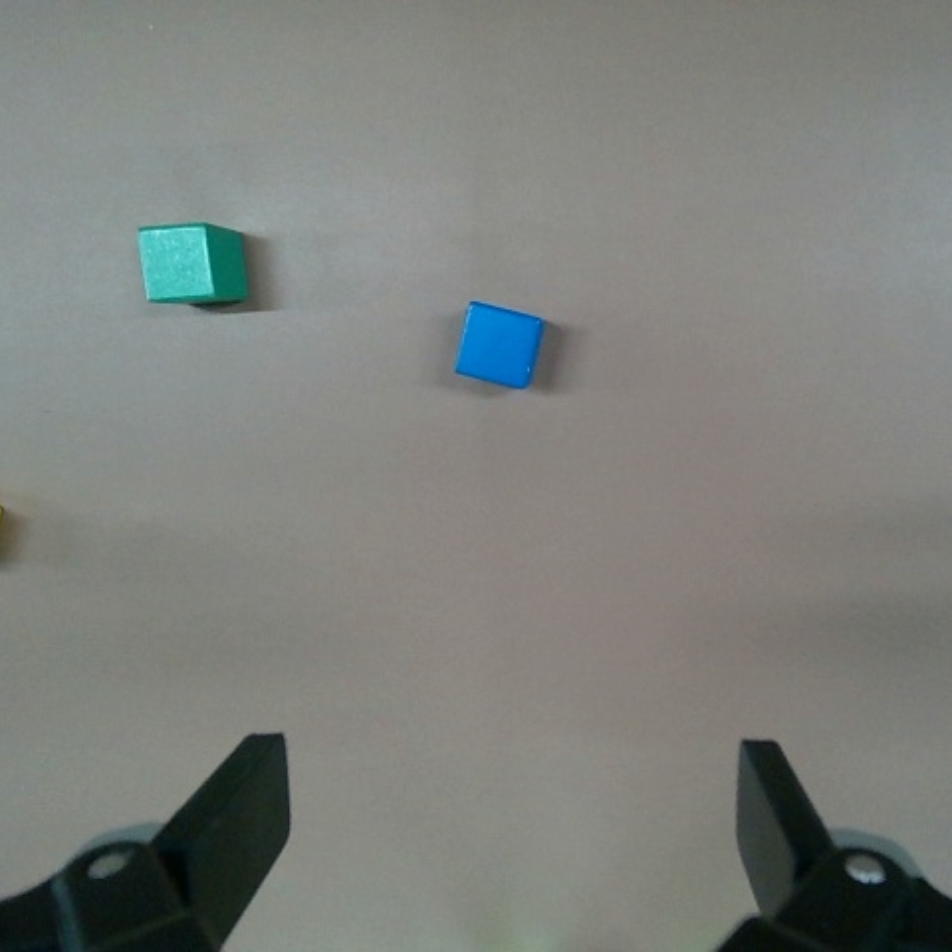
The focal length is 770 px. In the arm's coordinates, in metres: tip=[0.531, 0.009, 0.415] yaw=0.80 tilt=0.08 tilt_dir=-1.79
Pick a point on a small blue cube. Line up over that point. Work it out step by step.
Small blue cube: at (498, 348)
Spot straight below the gripper: (589, 471)
Gap right in the image ≈ -0.057 m
Gap up in the image ≈ 0.091 m
Image right, in the arm's axes = (cos(yaw), sin(yaw)) = (cos(0.80), sin(0.80)) = (0.697, 0.717)
Image up, in the arm's axes = (-sin(yaw), cos(yaw)) = (-0.717, 0.697)
Move = gap right × image right + gap up × image up = -0.057 × (0.697, 0.717) + 0.091 × (-0.717, 0.697) = (-0.105, 0.023) m
New position = tip + move = (0.531, 0.009) + (-0.105, 0.023) = (0.426, 0.032) m
Length of the move = √((-0.105)² + 0.023²) = 0.107 m
Already lined up (within 0.02 m)? 0.107 ≥ 0.02, so no
